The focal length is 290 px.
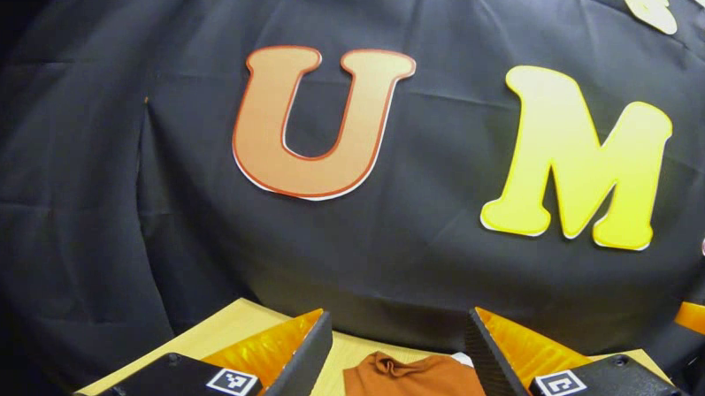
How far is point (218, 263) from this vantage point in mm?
505

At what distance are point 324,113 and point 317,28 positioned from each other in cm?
19.1

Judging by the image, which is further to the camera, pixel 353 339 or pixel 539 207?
pixel 353 339

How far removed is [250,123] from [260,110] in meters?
0.032

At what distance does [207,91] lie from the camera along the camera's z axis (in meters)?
0.463

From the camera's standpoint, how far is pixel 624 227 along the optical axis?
0.288m

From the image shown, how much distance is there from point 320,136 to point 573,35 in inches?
18.69

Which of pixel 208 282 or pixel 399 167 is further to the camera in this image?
pixel 208 282

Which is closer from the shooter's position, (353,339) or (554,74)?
(554,74)

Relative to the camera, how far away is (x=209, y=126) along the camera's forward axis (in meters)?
0.464

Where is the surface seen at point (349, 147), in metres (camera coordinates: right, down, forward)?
(-0.007, -0.081, 0.401)

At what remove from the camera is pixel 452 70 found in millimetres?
355

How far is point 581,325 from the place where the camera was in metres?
0.326

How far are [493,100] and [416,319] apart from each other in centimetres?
39.7

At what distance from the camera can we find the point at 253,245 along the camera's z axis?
0.459m

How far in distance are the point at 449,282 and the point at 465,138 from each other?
23.4 centimetres

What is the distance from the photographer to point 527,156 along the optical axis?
333mm

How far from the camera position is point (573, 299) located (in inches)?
12.79

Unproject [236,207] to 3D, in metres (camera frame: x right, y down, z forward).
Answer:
(-0.201, 0.017, 0.458)

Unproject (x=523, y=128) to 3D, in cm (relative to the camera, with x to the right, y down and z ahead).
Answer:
(23.4, -11.2, 33.2)

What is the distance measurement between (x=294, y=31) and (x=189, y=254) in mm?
531
